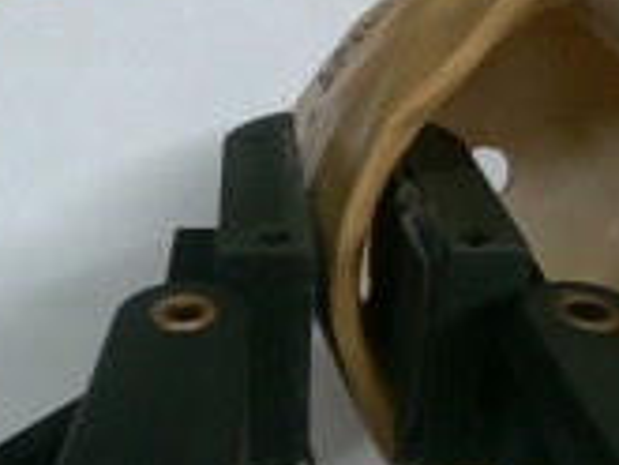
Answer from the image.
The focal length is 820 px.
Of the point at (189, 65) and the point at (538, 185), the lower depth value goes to the point at (538, 185).
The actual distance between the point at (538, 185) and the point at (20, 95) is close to fourteen centimetres.
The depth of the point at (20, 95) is twenty-two centimetres.
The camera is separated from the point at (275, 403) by eight centimetres.
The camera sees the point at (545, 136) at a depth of fifteen centimetres.
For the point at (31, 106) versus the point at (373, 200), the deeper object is the point at (31, 106).
